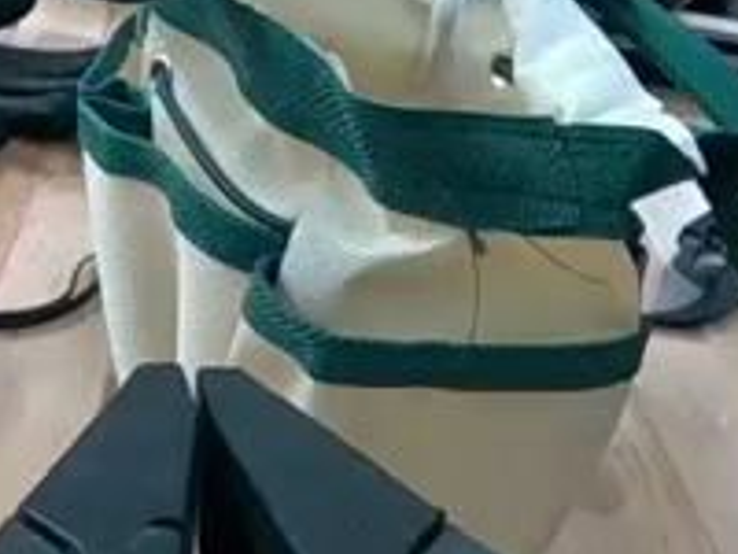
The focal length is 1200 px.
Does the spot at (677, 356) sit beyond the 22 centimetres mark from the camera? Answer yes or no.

Yes.

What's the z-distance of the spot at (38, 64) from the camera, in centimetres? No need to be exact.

Around 56 centimetres.

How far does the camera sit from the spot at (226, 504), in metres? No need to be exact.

Around 0.09 metres.

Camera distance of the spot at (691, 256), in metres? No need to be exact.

Around 0.55 metres.

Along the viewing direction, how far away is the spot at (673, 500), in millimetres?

Around 401 millimetres.

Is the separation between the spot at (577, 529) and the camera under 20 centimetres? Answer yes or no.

No.

